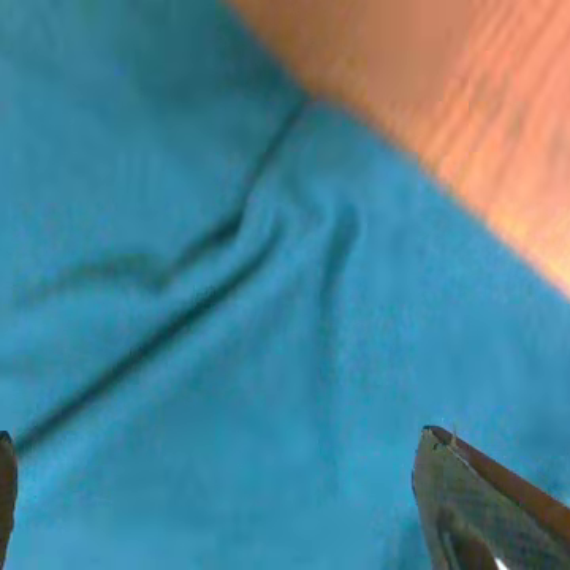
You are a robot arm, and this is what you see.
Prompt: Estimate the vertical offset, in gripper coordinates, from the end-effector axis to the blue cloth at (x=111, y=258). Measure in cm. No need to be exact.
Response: 4 down

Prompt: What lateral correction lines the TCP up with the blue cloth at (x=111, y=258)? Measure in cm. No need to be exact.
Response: 6 left

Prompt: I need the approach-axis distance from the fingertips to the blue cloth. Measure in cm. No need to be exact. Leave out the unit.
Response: 20

